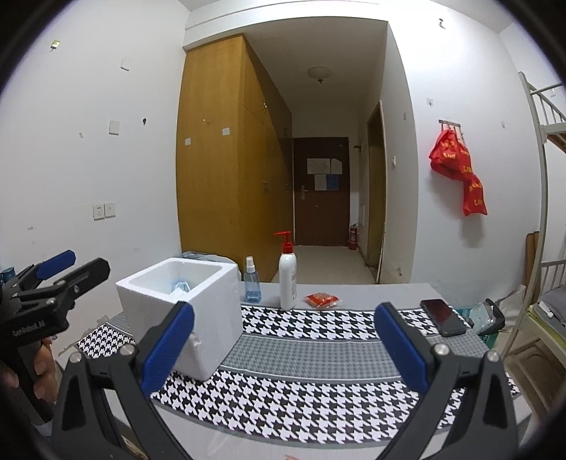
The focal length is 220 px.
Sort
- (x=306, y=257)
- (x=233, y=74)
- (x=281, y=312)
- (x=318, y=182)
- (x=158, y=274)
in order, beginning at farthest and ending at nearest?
1. (x=318, y=182)
2. (x=306, y=257)
3. (x=233, y=74)
4. (x=281, y=312)
5. (x=158, y=274)

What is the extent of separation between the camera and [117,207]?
1.067 meters

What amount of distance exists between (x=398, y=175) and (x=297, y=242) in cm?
278.4

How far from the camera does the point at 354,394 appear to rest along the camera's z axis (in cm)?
26.6

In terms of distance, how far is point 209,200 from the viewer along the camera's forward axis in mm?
1634

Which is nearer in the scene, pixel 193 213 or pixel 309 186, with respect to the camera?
pixel 193 213

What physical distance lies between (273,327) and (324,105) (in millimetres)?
3882

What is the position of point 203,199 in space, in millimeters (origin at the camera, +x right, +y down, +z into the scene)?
(-640, -331, 1643)

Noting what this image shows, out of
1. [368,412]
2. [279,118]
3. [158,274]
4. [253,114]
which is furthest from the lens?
[279,118]

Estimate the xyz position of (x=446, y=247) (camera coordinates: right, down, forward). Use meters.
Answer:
(1.172, 0.047, 1.233)

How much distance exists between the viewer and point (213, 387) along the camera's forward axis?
28.7 centimetres

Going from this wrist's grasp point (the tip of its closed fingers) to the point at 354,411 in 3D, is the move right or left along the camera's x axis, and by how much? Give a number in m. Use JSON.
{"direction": "right", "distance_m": 0.103}

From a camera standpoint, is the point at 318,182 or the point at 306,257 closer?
the point at 306,257

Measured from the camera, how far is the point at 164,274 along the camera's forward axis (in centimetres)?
41.9

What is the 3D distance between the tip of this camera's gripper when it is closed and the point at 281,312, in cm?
43.0

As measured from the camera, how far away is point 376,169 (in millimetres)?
2589

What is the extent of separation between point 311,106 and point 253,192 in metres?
2.559

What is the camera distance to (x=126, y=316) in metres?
0.313

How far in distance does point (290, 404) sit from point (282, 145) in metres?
3.204

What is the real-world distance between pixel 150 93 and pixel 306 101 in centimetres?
271.6

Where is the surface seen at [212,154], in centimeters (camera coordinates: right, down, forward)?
(-55.5, -67.8, 154.4)

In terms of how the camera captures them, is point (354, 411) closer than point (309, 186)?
Yes

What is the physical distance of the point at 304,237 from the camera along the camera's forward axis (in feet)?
13.712

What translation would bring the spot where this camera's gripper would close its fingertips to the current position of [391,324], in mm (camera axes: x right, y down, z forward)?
(50, 3, -42)

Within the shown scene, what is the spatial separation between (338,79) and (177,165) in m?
2.285

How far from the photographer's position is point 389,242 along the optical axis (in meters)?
1.938

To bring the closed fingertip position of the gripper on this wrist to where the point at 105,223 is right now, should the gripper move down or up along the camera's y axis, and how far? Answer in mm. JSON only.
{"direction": "up", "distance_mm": 140}
